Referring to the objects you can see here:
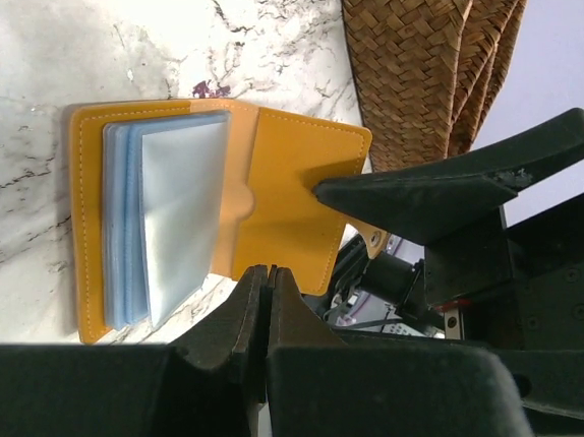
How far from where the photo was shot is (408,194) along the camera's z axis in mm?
189

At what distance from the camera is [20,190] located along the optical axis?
13.3 cm

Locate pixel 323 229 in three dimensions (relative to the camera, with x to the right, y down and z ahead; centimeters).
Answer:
(1.7, 0.6, 22.2)

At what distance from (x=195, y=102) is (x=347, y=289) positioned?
38.2 centimetres

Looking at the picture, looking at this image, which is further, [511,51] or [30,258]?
[511,51]

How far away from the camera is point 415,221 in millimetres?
206

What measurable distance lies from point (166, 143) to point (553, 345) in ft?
0.554

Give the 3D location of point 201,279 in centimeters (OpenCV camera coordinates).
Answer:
(-5.1, 3.5, 22.4)

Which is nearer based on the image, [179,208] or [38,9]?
[38,9]

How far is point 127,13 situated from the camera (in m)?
0.140

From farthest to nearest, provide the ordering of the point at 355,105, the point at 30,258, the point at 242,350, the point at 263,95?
the point at 355,105 > the point at 263,95 > the point at 30,258 > the point at 242,350

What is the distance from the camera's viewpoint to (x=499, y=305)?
179mm

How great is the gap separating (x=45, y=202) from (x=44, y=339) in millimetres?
63

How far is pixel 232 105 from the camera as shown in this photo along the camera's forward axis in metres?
0.200

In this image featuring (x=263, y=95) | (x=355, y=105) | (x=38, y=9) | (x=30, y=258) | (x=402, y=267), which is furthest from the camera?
(x=402, y=267)

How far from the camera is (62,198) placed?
0.147 meters

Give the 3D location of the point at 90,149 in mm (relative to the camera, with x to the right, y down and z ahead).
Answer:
(-72, -24, 140)

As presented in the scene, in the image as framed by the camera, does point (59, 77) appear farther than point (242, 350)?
Yes

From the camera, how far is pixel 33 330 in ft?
0.515

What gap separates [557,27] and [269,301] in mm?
687

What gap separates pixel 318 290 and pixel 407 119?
16.7 centimetres

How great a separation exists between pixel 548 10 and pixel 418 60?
1.558ft

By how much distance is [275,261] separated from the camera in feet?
0.760
